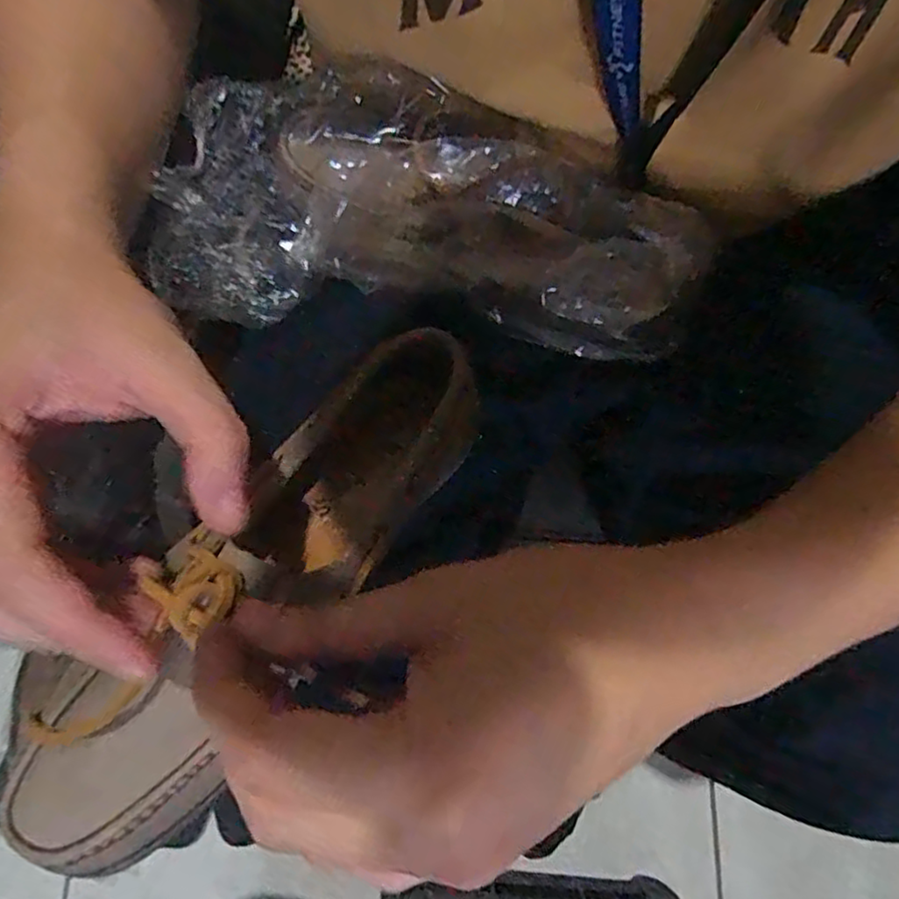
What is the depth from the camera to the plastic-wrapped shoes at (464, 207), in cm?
34.6
